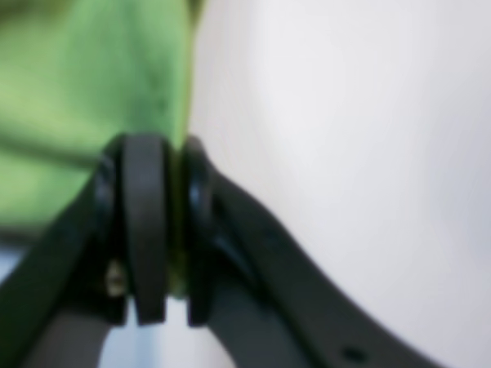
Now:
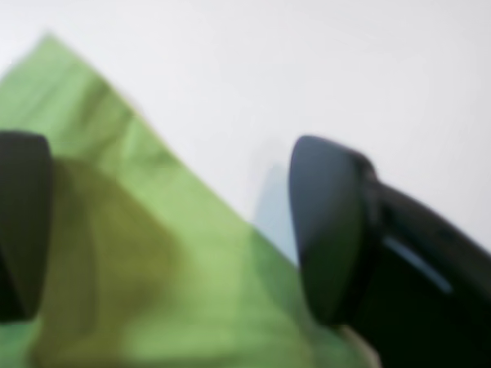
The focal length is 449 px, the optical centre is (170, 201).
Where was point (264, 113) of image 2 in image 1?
out of view
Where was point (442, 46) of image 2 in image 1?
out of view
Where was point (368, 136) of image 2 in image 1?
out of view
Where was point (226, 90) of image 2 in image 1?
out of view
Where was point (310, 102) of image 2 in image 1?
out of view
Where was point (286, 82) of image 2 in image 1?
out of view
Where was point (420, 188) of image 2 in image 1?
out of view
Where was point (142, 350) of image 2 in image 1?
out of view
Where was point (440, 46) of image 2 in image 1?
out of view
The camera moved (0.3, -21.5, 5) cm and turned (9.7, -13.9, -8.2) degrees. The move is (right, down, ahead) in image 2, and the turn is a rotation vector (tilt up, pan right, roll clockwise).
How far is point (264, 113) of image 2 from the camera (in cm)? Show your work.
Match in image 1: out of view, so can't triangulate
Depth by eye ≈ 12.7 cm
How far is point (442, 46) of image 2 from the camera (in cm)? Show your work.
Match in image 1: out of view, so can't triangulate
Depth by eye ≈ 12.4 cm
